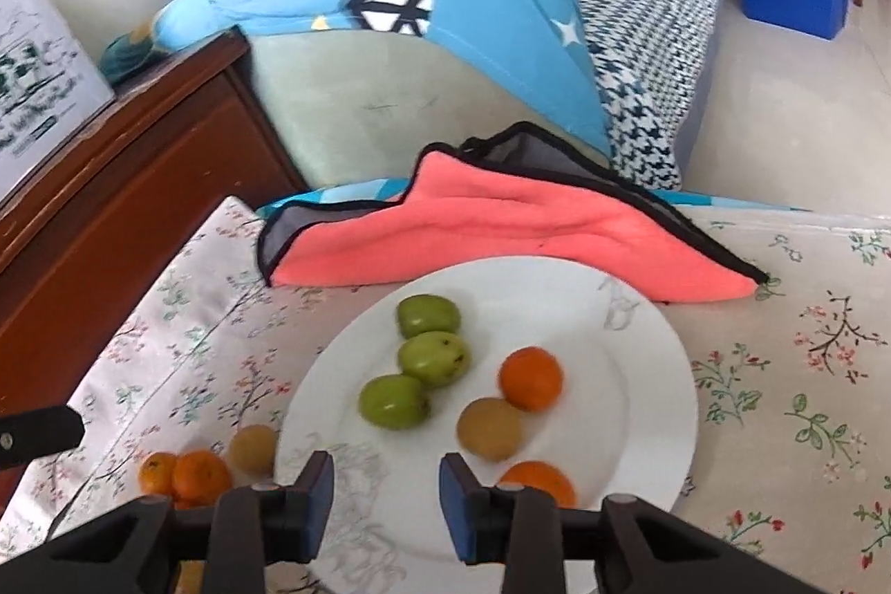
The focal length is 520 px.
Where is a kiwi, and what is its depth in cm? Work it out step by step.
Pixel: (489, 428)
Edges: (462, 411), (520, 446)
Size in pixels = √((520 - 462)² + (446 - 411)²) = 68 px
Real size ≈ 2.9 cm
Depth = focal length · real size / size in pixels = 520 · 2.9 / 68 = 22.2 cm
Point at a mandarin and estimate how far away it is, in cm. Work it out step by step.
Pixel: (530, 377)
Edges: (501, 364), (560, 394)
Size in pixels = √((560 - 501)² + (394 - 364)²) = 66 px
Real size ≈ 3.0 cm
Depth = focal length · real size / size in pixels = 520 · 3.0 / 66 = 23.6 cm
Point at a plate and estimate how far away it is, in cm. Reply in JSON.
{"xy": [652, 432], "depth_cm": 19.2}
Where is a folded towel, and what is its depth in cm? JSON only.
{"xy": [500, 236], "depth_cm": 30.6}
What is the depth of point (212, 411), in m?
0.325
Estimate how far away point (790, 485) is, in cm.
15.8
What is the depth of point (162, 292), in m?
0.399
